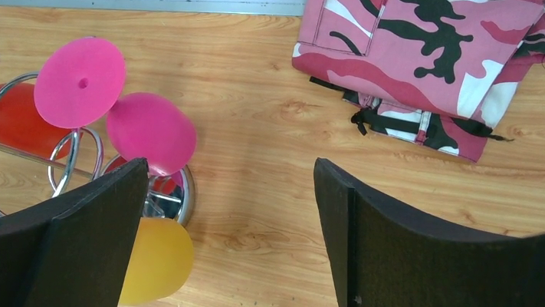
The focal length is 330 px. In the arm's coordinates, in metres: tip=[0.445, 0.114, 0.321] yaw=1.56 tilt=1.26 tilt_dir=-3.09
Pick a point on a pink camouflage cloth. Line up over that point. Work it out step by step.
Pink camouflage cloth: pixel (425, 38)
Where the gripper would land: (280, 225)
Gap right in the picture ≈ 0.181 m
Gap up in the picture ≈ 0.195 m
Picture right, in the arm's axes = (cos(yaw), sin(yaw)) = (cos(1.56), sin(1.56)) = (0.011, 1.000)
Picture up, in the arm's axes = (-sin(yaw), cos(yaw)) = (-1.000, 0.011)
Move = gap right * picture right + gap up * picture up = 0.181 * (0.011, 1.000) + 0.195 * (-1.000, 0.011) = (-0.193, 0.183) m
New position = tip + move = (0.445, 0.114) + (-0.193, 0.183) = (0.252, 0.297) m
Distance to move = sqrt((-0.193)^2 + 0.183^2) = 0.266 m
Already lined up (within 0.02 m)? 0.266 >= 0.02, so no
